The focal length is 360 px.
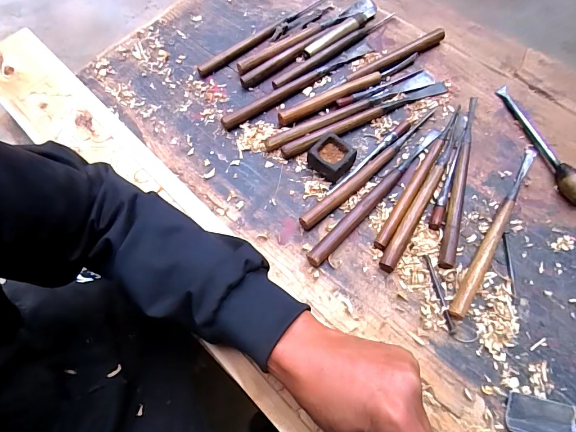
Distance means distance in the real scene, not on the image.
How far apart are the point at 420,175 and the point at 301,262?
0.610 ft

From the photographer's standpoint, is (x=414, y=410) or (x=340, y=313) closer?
(x=414, y=410)

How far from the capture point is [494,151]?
0.465 m

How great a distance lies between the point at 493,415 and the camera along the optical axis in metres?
0.346

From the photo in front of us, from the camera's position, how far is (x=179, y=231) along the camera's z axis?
32.6 centimetres

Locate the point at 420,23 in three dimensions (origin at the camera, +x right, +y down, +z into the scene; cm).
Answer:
(20.9, -30.4, 56.3)

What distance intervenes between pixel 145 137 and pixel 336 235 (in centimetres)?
30.2

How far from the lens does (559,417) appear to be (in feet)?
1.117

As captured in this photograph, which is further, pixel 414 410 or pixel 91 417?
pixel 91 417

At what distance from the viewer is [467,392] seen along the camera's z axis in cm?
35.4

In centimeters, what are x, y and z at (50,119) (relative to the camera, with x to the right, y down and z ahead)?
(-32.3, -13.1, 48.5)

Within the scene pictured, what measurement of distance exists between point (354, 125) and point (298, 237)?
17.9 centimetres

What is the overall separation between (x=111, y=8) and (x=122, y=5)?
0.149 ft

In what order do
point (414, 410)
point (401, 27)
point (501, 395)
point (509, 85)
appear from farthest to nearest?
point (401, 27) → point (509, 85) → point (501, 395) → point (414, 410)

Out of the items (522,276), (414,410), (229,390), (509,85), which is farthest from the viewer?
(229,390)

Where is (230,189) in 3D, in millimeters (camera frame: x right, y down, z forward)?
(-75, -35, 461)

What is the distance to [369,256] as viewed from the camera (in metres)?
0.415

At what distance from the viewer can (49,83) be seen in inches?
19.95

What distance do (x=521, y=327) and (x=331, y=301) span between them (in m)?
0.202

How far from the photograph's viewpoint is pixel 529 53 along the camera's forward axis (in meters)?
0.526

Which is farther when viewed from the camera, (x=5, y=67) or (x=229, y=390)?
(x=229, y=390)

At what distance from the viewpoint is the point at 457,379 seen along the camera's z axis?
0.360 meters

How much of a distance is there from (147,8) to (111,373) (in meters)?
1.426
